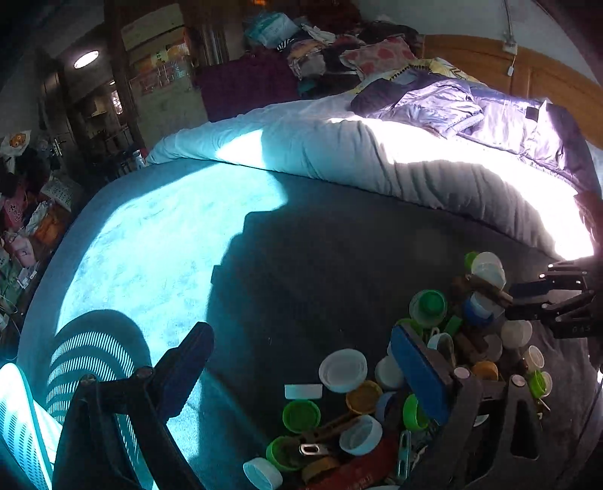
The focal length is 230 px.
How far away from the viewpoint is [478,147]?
289 millimetres

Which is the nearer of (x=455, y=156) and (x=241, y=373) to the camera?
(x=241, y=373)

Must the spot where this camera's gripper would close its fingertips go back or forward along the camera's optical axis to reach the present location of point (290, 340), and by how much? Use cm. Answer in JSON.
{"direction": "forward", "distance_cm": 7.4}

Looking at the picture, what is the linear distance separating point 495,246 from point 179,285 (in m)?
0.447

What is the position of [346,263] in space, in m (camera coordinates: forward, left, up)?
(0.267, -0.054, -0.005)

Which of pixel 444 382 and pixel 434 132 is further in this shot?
pixel 434 132

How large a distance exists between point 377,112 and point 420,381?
2.305 ft

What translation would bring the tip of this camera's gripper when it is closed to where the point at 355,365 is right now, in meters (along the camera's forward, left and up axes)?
(0.038, -0.044, -0.050)

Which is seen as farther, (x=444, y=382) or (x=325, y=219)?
(x=325, y=219)

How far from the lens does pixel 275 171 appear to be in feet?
1.560

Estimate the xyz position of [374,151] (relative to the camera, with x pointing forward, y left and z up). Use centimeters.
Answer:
(36.9, -13.3, 19.4)

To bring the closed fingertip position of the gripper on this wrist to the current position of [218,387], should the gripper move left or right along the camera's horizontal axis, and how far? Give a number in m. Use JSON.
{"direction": "left", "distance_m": 0.074}

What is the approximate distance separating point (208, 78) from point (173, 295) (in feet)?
4.540

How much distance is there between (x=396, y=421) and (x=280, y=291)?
17.4 centimetres

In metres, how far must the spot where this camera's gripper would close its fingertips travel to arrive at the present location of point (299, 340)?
0.084

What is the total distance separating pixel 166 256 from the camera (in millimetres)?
309

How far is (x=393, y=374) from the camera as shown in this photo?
0.154 m

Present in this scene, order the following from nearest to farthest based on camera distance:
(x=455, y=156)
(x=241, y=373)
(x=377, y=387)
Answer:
(x=377, y=387) < (x=241, y=373) < (x=455, y=156)

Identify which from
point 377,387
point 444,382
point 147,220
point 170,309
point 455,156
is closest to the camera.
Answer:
point 444,382

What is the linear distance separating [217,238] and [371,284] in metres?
0.225

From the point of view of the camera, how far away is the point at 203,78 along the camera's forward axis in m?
0.960

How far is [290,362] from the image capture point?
190 millimetres

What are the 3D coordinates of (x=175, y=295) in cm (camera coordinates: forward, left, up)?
(25.5, 15.7, -4.5)

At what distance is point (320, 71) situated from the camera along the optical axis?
109.0 centimetres

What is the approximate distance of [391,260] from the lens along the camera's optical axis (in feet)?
0.864

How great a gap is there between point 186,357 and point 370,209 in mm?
330

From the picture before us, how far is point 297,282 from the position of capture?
0.254 metres
